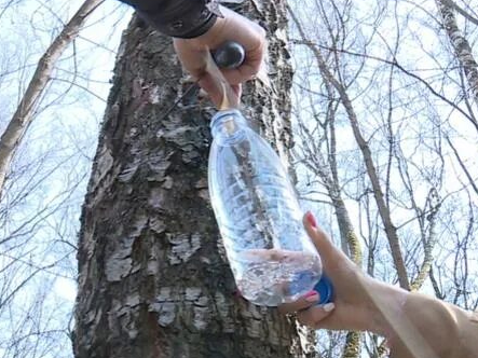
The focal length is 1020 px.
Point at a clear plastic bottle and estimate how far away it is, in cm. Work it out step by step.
Location: (259, 217)
Edge pixels: (220, 111), (291, 301)
Size in pixels = √((291 - 220)² + (301 - 111)²) = 203 px
True size ≈ 31.3 cm
Depth = focal length · true size / size in pixels = 1020 · 31.3 / 203 = 157.3 cm
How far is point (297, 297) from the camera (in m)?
1.464
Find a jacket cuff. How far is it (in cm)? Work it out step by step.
Location: (187, 17)
Edge pixels: (152, 27), (218, 8)
Size in pixels = √((218 - 152)² + (27 - 8)²) = 69 px
True size ≈ 9.1 cm
Depth = focal length · true size / size in pixels = 1020 · 9.1 / 69 = 134.5 cm
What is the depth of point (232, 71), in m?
1.515
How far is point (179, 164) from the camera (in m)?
1.554
